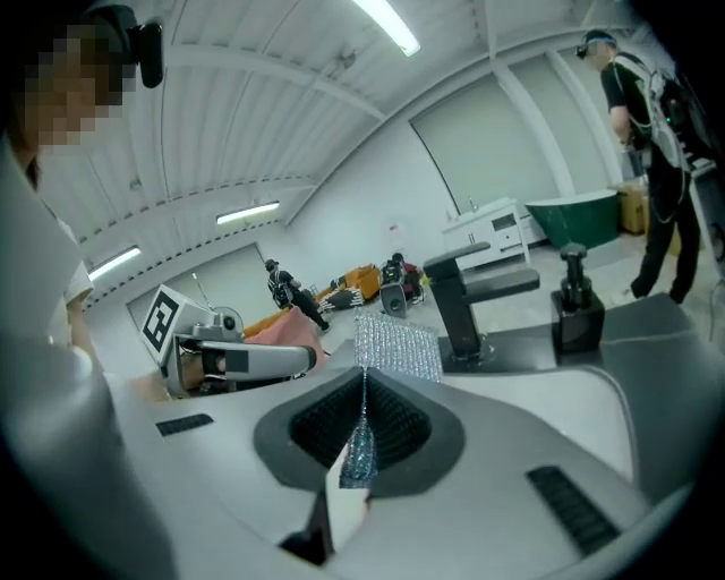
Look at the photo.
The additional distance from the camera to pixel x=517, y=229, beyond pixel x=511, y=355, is 1.33 meters.
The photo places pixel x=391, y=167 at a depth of 2.47 meters.
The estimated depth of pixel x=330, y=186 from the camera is 3.23 meters.
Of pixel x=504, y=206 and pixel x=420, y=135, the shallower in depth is pixel x=504, y=206.
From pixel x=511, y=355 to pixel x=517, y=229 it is 2.17 meters.
